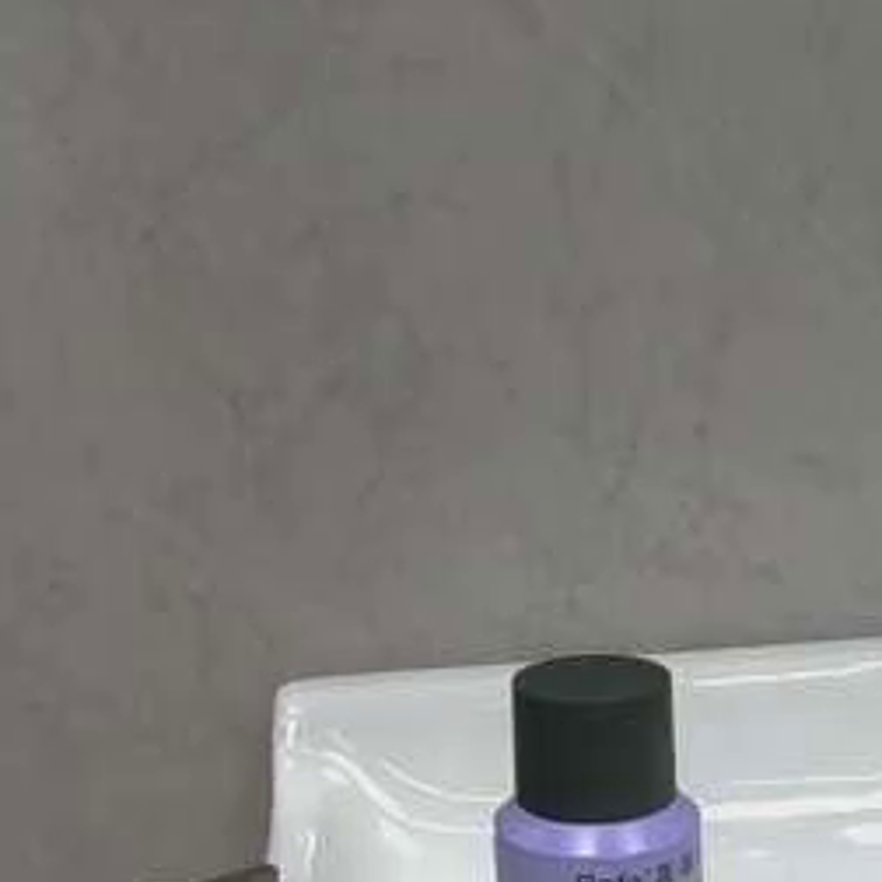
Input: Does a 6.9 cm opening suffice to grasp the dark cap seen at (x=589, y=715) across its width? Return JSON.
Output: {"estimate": true}
